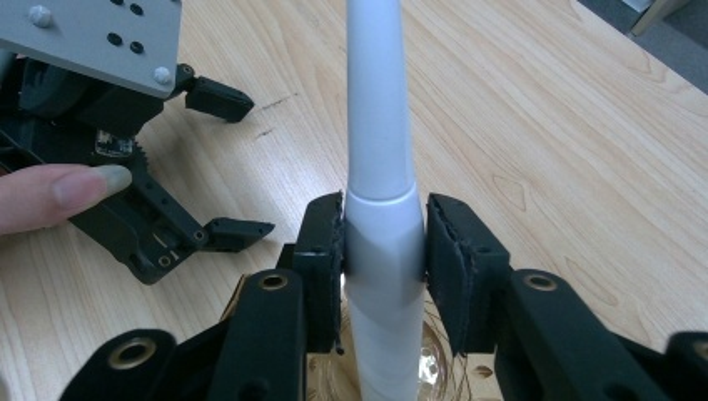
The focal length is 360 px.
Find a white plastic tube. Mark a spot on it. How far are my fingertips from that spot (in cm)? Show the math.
Where the fingertips would meet: at (382, 221), depth ≈ 11.2 cm
White plastic tube: at (381, 204), depth ≈ 8.2 cm
Ahead = object depth − fingertip depth = 8.2 − 11.2 = -3.0 cm
Right of the fingertips ≈ -0.2 cm
Down from the fingertips ≈ -0.6 cm
Distance = √(ahead² + right² + down²) = √((-3.0)² + (-0.2)² + (-0.6)²) = 3.1 cm
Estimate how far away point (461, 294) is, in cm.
7.5
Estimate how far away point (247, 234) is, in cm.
20.3
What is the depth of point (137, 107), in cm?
15.3
